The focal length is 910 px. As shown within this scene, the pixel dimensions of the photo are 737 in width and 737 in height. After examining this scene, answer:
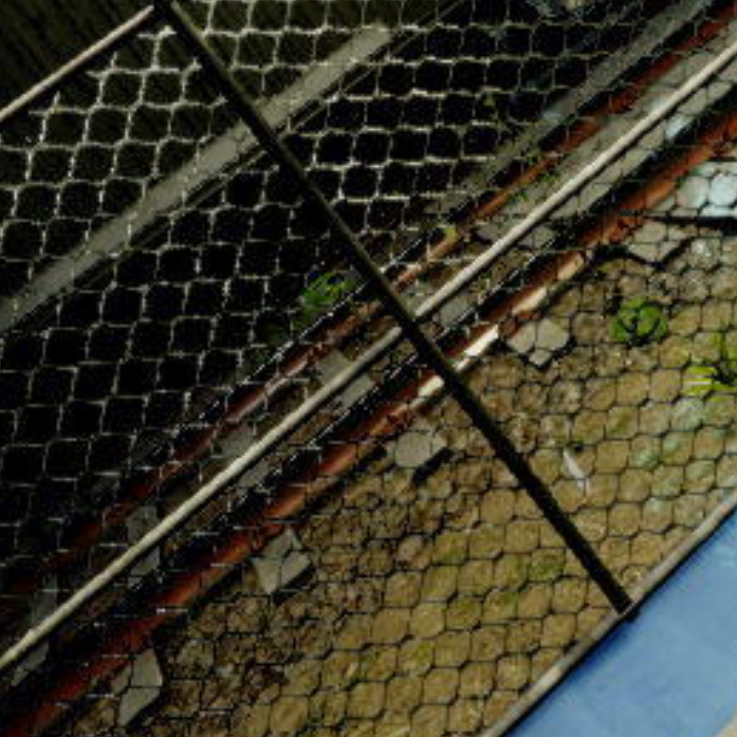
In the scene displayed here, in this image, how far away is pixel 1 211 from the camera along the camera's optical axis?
793 centimetres

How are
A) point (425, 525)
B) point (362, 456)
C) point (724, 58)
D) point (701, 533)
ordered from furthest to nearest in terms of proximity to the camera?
point (362, 456) > point (425, 525) > point (701, 533) > point (724, 58)

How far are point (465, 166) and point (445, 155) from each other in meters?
1.76

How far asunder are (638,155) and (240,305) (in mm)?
5856

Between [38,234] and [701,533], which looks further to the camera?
[38,234]

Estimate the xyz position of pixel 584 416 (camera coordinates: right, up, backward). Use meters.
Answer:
(0.88, -0.16, -3.87)

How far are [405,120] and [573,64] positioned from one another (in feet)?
6.03

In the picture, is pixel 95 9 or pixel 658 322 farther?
pixel 95 9

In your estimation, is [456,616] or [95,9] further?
[95,9]

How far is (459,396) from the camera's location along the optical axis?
247cm

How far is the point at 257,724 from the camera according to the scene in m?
3.69

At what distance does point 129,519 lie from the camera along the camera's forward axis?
627cm

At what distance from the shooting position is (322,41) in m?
8.29

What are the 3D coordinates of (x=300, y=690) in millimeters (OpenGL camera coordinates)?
(-258, -1136, -3677)

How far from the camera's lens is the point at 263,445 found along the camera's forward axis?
93.3 inches

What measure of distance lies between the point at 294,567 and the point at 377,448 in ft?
2.62

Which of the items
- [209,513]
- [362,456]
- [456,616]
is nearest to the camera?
[456,616]

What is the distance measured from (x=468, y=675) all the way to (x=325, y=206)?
5.29 ft

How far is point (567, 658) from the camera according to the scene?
8.80 feet

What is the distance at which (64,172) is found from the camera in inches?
315

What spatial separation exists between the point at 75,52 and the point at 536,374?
5.69m

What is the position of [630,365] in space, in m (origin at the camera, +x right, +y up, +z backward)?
(1.10, 0.05, -3.94)

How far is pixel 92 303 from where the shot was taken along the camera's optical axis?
321 inches
